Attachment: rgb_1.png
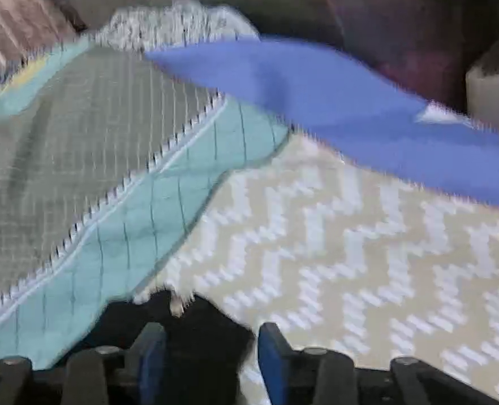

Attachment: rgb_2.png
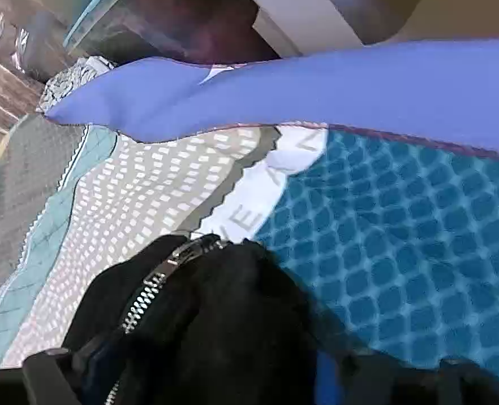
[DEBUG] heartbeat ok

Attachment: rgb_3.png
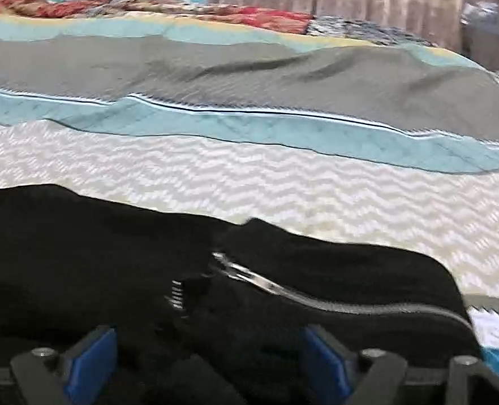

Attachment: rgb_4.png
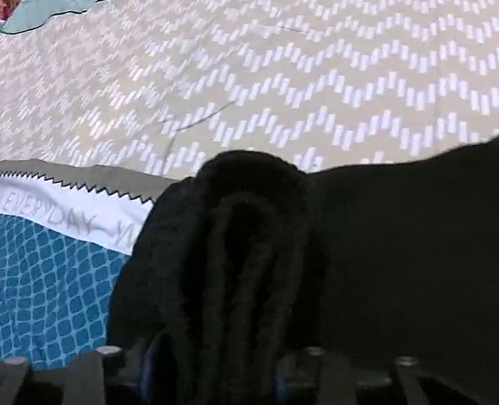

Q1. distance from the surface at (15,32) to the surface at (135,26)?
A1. Estimated: 0.392 m.

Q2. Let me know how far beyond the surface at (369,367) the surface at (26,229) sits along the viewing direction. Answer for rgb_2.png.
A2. The surface at (26,229) is farther by 0.457 m.

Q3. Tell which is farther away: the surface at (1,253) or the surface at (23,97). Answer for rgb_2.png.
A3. The more distant is the surface at (23,97).

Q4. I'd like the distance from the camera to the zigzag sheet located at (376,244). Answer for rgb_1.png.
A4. 0.224 m from the camera.

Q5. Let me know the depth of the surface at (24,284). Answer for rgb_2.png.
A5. Its depth is about 0.501 m.

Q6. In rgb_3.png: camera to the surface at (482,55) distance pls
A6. 1.004 m.

